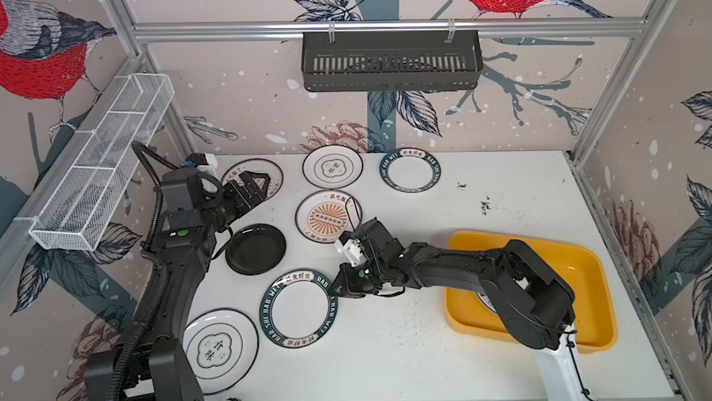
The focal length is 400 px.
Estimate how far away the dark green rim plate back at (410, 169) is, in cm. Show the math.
Real size: about 17.6 cm
Edges: (383, 156), (436, 182)
Size in pixels = sqrt((436 - 383)^2 + (182 - 156)^2) = 59 px
Distance from the camera = focal length * real size / size in pixels = 400 * 17.6 / 59 = 119.3 cm
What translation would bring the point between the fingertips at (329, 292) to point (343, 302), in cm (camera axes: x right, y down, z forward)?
3.2, 2.8, 1.7
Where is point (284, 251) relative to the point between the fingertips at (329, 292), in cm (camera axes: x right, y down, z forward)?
-11.9, -8.2, 8.1
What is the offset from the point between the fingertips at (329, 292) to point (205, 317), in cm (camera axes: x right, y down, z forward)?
-27.1, 4.8, -2.8
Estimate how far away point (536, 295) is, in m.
0.56
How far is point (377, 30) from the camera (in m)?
0.97
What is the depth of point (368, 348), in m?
0.86
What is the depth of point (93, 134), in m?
0.78
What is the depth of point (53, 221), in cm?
67.8
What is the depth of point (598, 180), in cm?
117.9
